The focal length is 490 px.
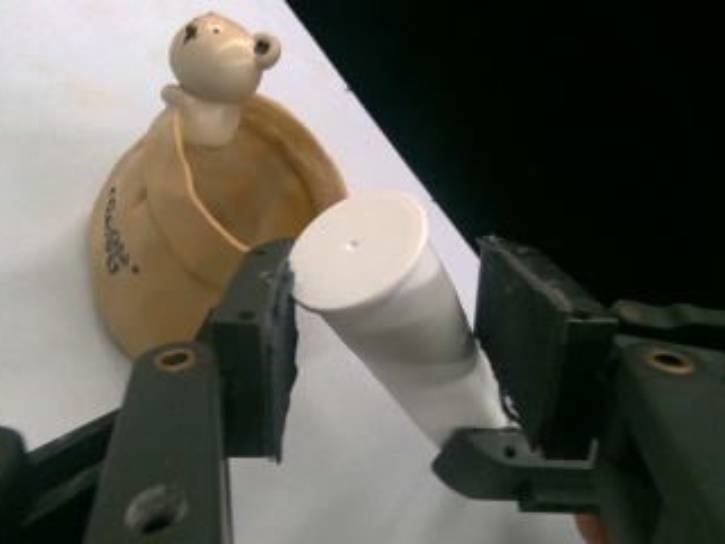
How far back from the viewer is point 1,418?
5.46 inches

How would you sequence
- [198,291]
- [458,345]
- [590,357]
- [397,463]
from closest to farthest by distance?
[590,357] → [458,345] → [198,291] → [397,463]

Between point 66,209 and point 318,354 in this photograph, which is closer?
point 66,209

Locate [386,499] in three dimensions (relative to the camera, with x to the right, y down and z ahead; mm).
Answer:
(10, 100, 216)

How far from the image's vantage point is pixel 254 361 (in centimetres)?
7.3

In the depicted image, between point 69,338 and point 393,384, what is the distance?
0.12 metres

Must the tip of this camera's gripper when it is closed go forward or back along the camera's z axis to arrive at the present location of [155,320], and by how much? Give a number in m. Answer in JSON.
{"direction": "forward", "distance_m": 0.044}

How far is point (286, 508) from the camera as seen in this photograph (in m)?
0.18

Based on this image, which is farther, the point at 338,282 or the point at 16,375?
the point at 16,375

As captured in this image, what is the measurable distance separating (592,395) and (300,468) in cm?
14.6

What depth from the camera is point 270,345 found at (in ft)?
0.25

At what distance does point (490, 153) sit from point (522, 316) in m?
0.92

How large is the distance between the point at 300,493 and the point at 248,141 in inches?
5.43

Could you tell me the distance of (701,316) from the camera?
16.2 cm

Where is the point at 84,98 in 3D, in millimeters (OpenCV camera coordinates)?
(-132, -83, 226)

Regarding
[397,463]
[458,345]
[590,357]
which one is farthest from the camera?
[397,463]

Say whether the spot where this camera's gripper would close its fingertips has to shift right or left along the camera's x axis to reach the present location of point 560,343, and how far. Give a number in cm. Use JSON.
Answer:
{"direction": "right", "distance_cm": 2.6}

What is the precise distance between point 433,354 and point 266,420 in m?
0.04

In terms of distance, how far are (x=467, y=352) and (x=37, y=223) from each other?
0.16m

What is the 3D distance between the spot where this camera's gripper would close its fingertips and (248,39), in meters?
0.08

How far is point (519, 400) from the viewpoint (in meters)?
0.09

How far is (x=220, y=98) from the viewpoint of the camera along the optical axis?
0.14 meters

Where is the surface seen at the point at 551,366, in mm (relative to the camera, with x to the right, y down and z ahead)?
(30, 15, 79)

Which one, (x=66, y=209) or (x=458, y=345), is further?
(x=66, y=209)

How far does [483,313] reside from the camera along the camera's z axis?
11.1 centimetres

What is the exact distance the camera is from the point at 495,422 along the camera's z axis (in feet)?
0.42

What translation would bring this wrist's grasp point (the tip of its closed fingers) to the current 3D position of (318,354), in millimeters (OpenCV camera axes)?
(-26, 38, 124)
